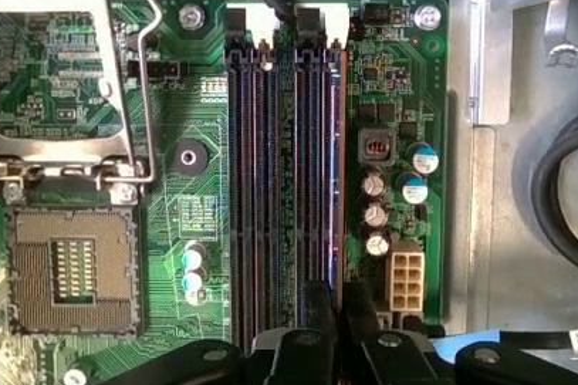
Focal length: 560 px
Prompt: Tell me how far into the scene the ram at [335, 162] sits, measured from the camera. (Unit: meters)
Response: around 0.159 m

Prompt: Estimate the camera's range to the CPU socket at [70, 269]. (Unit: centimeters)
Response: around 18.0 cm

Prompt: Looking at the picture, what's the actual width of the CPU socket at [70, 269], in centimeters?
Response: around 4.1 cm

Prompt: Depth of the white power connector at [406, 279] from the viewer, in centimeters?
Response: around 16.8 cm

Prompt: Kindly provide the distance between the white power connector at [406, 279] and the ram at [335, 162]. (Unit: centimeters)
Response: around 4.3 cm

